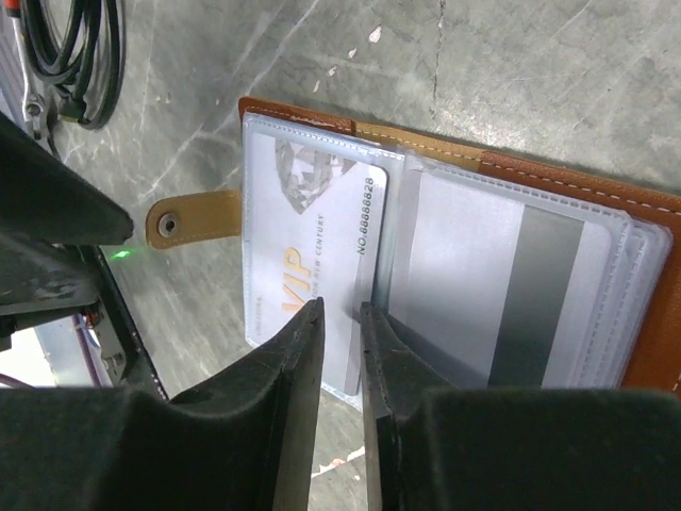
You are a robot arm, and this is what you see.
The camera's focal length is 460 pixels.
The camera's distance to the spot at (x=435, y=462) comes out to 3 cm.
The camera's distance to the pale VIP credit card at (x=314, y=240) comes out to 15 cm.
The camera's distance to the spot at (x=418, y=282) comes out to 12 cm.
The camera's distance to the spot at (x=221, y=30) comes out to 19 cm.
